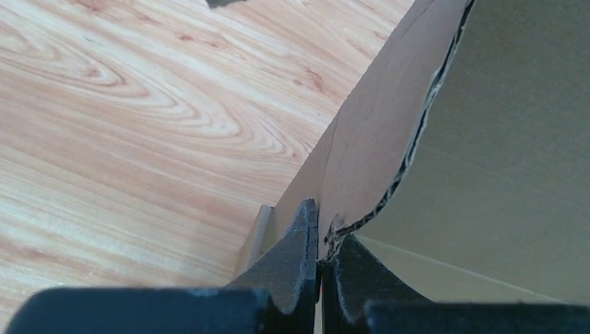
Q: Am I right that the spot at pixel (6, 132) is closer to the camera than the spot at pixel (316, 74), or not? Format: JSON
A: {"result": true}
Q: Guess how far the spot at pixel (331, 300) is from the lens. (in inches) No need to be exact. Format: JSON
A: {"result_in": 3}
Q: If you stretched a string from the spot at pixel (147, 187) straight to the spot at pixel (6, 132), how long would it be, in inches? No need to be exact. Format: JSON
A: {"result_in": 3}
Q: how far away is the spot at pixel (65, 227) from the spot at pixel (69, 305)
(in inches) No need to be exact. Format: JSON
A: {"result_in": 9}
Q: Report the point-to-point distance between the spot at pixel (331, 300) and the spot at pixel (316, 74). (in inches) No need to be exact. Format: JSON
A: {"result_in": 13}
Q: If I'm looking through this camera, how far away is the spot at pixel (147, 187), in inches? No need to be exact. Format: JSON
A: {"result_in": 10}
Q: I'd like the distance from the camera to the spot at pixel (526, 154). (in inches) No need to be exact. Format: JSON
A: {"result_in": 5}
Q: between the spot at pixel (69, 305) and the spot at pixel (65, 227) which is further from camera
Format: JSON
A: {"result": "spot at pixel (65, 227)"}
